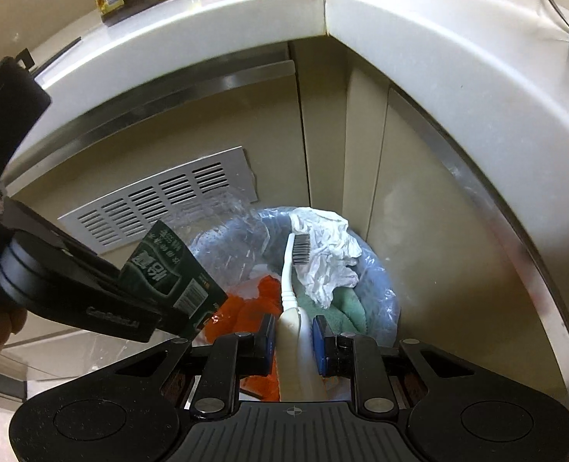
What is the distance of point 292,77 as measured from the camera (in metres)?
0.217

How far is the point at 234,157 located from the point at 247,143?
0.020 metres

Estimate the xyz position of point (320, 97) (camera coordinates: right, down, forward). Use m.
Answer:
(0.032, -0.120, 0.239)

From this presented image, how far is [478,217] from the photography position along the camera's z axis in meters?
0.119

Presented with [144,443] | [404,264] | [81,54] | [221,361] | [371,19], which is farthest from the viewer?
[404,264]

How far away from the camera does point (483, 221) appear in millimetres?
115

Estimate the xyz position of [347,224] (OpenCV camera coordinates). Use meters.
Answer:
(0.068, -0.008, 0.312)

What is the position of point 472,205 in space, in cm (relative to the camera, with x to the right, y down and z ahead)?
(9.3, -1.4, 12.2)

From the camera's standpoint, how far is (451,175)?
132mm

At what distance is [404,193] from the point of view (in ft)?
0.644

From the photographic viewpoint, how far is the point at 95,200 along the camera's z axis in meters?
0.258

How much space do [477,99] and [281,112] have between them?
19.3 cm

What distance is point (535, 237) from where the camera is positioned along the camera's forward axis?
6.4 cm

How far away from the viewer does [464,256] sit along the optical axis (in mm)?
139

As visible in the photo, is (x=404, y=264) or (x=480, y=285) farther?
(x=404, y=264)

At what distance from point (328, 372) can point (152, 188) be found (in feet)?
0.824

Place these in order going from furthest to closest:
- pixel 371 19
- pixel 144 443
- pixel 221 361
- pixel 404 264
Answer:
pixel 404 264 → pixel 371 19 → pixel 221 361 → pixel 144 443

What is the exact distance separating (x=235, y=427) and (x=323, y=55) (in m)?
0.247

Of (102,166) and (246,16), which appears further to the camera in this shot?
(102,166)

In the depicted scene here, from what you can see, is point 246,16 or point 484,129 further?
point 246,16

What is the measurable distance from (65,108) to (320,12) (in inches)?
7.64

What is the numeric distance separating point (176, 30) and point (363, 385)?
20.9 cm

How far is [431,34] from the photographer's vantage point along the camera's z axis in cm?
7.8
